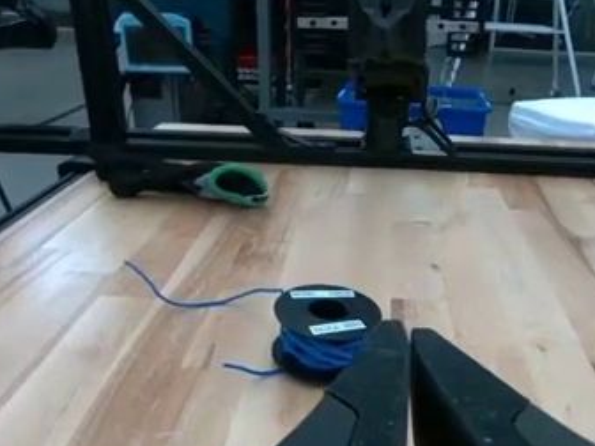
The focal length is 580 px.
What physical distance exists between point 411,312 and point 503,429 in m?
0.360

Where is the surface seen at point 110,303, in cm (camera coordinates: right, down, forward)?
(-13.7, 6.0, 43.8)

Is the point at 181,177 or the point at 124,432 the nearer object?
the point at 124,432

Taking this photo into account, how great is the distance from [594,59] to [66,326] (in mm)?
5340

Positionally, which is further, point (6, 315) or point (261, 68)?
point (261, 68)

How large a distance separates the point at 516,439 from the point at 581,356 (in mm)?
347

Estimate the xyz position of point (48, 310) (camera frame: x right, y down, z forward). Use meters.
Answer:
(-0.178, 0.064, 0.429)

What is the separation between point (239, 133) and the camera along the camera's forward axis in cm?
79.9

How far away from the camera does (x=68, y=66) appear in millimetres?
5500

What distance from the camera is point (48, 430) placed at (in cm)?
31.7

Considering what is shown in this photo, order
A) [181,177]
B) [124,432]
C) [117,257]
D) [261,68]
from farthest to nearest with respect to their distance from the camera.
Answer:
[261,68] > [181,177] > [117,257] > [124,432]

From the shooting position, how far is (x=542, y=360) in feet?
1.179

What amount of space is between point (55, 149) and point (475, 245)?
21.93 inches

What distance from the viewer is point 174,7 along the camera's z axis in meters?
2.432

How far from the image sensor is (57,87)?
467.8cm

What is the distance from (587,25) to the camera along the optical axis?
4.691 metres

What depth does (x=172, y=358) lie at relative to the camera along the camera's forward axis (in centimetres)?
37.3

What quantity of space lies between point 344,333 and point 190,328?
125 mm

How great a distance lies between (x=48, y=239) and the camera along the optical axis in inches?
21.32

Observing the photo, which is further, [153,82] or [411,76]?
[153,82]

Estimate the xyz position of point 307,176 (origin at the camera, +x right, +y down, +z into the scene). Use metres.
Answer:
(0.014, -0.056, 0.699)

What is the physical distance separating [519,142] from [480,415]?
80.7 cm

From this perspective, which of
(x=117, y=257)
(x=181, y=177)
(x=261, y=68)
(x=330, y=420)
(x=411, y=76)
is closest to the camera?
(x=330, y=420)
